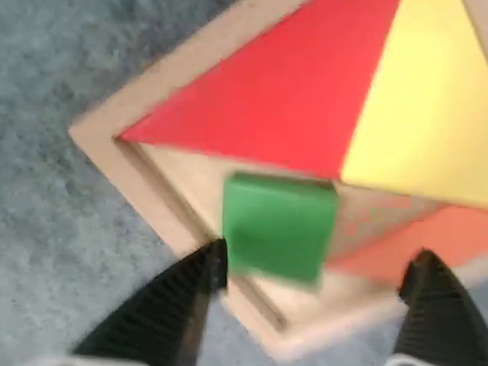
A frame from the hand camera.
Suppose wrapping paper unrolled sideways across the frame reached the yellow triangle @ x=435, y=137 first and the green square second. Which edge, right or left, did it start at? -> right
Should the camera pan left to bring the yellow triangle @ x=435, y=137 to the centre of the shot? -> no
